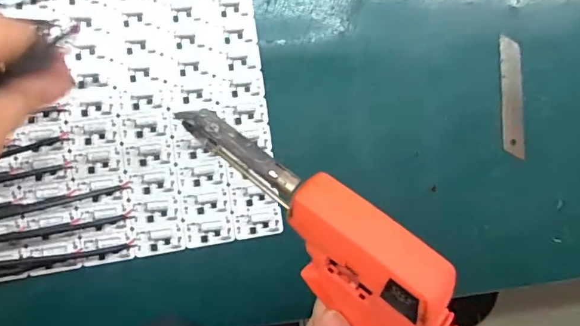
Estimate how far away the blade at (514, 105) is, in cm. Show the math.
Edges: (510, 37), (513, 157)
Real size ≈ 9.6 cm
Apparent size = √((513 − 510)² + (157 − 37)²) = 120 px
Focal length ≈ 460 px
Distance from the camera = focal length × real size / apparent size = 460 × 9.6 / 120 = 36.8 cm
